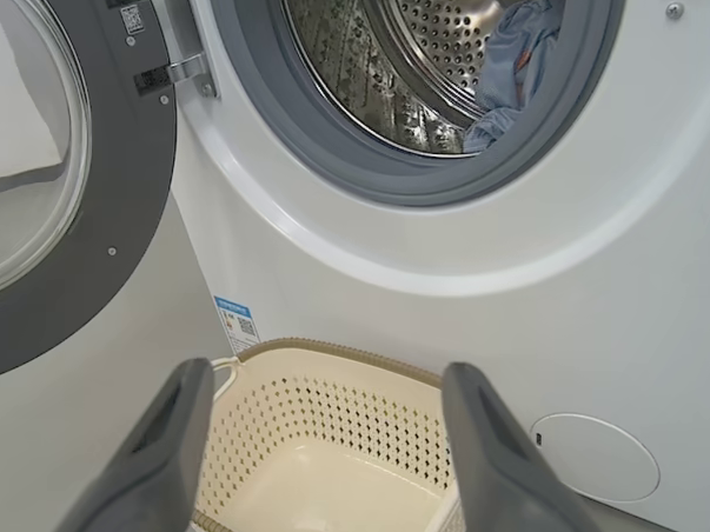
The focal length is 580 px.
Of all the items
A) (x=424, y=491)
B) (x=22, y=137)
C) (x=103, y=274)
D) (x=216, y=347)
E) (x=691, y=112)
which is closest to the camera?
(x=691, y=112)

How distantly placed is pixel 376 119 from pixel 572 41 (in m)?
0.264

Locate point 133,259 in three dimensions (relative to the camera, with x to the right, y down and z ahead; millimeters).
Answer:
(-207, -6, 527)

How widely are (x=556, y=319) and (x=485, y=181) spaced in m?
0.115

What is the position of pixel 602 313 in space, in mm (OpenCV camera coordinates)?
(171, 34, 417)

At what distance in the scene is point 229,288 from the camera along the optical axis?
68.0 cm

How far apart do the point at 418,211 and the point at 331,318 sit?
169 mm

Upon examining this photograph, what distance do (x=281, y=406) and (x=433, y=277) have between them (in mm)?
242

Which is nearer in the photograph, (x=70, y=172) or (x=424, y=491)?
(x=70, y=172)

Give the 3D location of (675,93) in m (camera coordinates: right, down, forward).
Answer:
(0.176, -0.095, 0.334)

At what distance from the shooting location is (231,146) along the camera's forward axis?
560 mm

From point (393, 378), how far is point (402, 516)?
13.8cm

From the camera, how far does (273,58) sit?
51.3 cm

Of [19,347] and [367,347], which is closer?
[19,347]

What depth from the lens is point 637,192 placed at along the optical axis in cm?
37.2

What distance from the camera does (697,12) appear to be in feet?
1.012

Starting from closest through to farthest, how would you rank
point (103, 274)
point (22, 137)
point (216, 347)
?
point (22, 137)
point (103, 274)
point (216, 347)

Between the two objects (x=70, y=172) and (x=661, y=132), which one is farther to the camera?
(x=70, y=172)

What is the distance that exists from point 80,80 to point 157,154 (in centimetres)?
9.2

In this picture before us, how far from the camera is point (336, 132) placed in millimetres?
529

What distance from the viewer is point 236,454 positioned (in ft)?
1.965

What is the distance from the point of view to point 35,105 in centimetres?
42.7

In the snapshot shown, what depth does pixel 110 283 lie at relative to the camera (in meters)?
0.517
